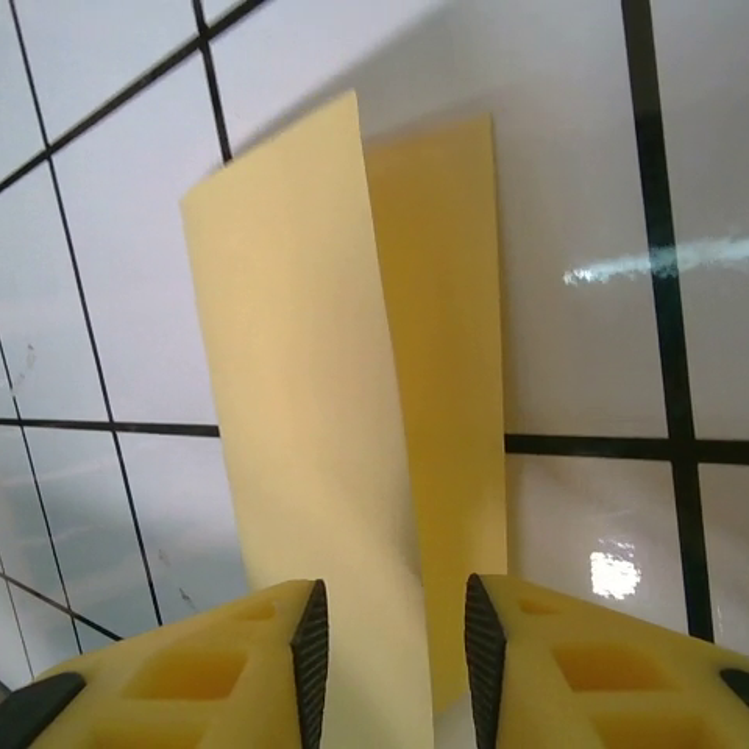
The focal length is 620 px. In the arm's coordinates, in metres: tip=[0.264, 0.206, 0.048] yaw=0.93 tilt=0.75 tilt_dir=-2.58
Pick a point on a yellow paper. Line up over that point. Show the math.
Yellow paper: pixel (434, 178)
Where the gripper would land: (520, 523)
Offset right in the picture ≈ -0.017 m
Offset up in the picture ≈ 0.066 m
Picture right, in the arm's axes = (cos(yaw), sin(yaw)) = (cos(0.93), sin(0.93)) = (0.598, 0.802)
Picture up, in the arm's axes = (-sin(yaw), cos(yaw)) = (-0.802, 0.598)
Move = offset right · picture right + offset up · picture up = -0.017 · (0.598, 0.802) + 0.066 · (-0.802, 0.598) = (-0.063, 0.026) m
Goal = tip + move = (0.264, 0.206) + (-0.063, 0.026) = (0.201, 0.232) m
Distance to move = √((-0.063)² + 0.026²) = 0.068 m
Lined up already (within 0.02 m)? 0.068 ≥ 0.02, so no
